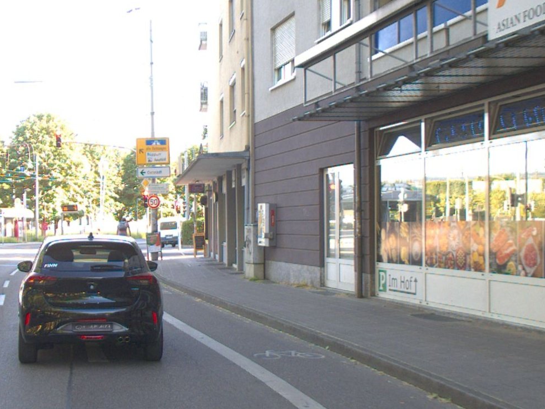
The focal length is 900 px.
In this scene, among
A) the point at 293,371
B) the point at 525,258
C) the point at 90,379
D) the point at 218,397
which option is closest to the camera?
the point at 218,397

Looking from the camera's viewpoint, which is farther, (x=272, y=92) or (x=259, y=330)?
(x=272, y=92)

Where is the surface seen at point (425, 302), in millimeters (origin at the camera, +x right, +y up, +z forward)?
(2485, -1534, 14953)

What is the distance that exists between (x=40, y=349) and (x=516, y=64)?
6.44 meters

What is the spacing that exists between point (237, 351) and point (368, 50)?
7.32 m

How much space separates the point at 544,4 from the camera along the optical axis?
30.8 feet

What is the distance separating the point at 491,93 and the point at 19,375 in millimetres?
7421

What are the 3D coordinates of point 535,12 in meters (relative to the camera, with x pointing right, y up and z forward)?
(2.68, 1.87, 9.54)

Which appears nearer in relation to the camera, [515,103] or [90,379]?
[90,379]

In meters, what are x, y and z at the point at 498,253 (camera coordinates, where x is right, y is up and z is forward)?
(3.13, -0.65, 12.85)

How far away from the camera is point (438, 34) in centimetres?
1428

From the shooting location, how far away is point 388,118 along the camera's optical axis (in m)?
16.1

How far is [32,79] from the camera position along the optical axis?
40.5 meters

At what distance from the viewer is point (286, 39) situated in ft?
72.5

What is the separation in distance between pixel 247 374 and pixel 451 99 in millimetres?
6047

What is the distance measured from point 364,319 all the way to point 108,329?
5.28 meters

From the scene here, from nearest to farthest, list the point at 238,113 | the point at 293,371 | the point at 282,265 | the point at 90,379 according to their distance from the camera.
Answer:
1. the point at 90,379
2. the point at 293,371
3. the point at 282,265
4. the point at 238,113

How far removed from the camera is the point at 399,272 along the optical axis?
52.3 ft

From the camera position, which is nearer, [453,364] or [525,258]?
[453,364]

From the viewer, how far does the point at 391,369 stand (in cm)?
1004

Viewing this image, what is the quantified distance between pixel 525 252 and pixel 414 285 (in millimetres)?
3393

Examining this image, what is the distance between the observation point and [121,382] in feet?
29.3

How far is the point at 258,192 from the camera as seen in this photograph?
79.0 ft
